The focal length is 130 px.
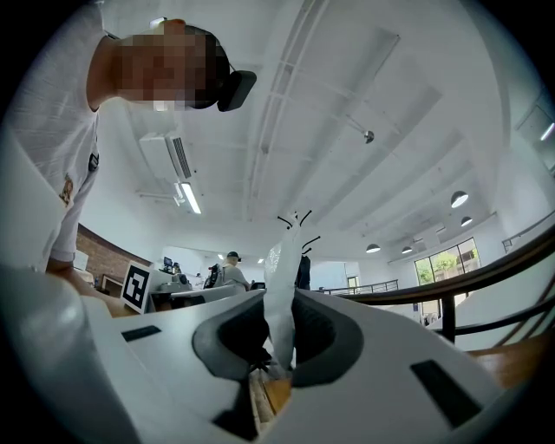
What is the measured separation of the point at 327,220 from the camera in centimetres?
526.9

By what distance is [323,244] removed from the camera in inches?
216.00

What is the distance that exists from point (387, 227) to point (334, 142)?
516.2 centimetres

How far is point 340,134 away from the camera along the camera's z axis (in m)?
2.225

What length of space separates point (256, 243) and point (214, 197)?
2195 millimetres

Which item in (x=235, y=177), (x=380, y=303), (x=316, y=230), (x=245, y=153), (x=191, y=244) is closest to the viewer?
(x=380, y=303)

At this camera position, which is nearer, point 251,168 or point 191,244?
point 251,168

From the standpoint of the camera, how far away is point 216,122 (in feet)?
6.757

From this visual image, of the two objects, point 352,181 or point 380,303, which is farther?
point 352,181

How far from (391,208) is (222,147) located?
19.555ft

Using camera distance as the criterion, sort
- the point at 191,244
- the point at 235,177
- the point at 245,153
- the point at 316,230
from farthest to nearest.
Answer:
1. the point at 316,230
2. the point at 191,244
3. the point at 235,177
4. the point at 245,153

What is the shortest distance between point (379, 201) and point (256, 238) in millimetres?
4811

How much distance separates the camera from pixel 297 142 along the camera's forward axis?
265.6 cm

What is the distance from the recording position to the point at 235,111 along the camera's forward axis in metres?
1.925

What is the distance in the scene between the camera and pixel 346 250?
223.31 inches

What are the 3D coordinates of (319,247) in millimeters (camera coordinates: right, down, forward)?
(1711, 969, 5435)

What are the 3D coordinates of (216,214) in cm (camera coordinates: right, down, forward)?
(-237.4, -38.8, 466.2)

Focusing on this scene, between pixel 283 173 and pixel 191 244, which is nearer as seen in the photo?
pixel 283 173

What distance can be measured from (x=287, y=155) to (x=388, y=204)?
13.414ft

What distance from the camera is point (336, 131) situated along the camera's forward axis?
7.407 feet

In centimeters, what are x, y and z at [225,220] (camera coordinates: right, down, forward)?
(-206.7, -16.0, 478.1)

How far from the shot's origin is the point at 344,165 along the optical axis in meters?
3.120

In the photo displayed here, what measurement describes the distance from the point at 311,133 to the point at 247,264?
4879 millimetres
